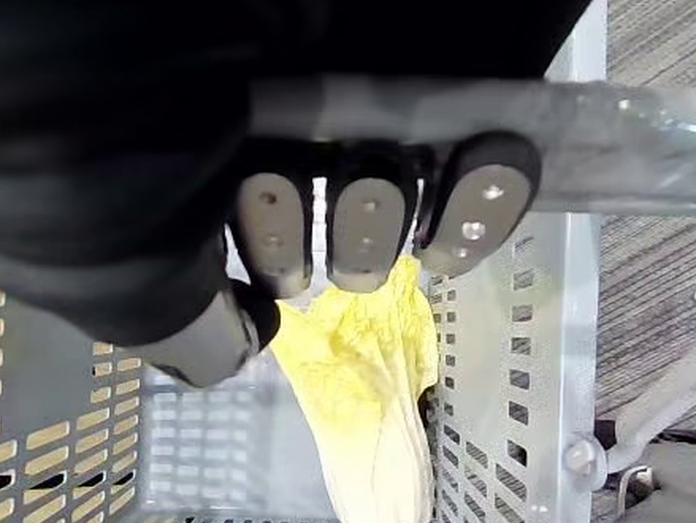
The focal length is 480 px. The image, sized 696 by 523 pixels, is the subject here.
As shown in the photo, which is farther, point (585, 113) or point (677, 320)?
point (677, 320)

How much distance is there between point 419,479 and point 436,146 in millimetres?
260

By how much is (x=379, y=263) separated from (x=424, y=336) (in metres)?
0.224

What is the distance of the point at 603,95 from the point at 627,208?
0.027m

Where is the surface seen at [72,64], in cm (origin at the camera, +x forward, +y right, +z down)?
(4.5, -2.7, -1.9)

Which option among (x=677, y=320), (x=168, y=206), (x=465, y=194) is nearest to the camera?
(x=168, y=206)

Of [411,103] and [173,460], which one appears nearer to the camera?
[411,103]

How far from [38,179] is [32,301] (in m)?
0.025

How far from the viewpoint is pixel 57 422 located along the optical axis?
22.9 centimetres

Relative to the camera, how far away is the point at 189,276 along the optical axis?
7.0 cm

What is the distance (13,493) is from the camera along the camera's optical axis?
0.197 metres

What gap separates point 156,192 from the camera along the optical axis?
57 mm

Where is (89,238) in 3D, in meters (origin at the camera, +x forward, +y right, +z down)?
(0.054, -0.031, -0.003)

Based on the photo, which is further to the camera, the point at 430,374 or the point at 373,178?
the point at 430,374

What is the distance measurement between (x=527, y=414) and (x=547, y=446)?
18mm

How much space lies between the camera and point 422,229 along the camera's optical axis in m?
0.099

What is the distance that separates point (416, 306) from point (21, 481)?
9.53 inches

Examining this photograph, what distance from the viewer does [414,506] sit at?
0.289m

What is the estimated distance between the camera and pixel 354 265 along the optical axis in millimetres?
97

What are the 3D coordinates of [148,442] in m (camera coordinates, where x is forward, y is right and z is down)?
(0.317, -0.142, 0.130)

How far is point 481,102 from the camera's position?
2.94 inches

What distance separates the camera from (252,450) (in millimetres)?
339

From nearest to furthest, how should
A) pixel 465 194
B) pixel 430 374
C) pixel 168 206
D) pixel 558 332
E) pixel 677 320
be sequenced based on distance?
pixel 168 206, pixel 465 194, pixel 558 332, pixel 430 374, pixel 677 320
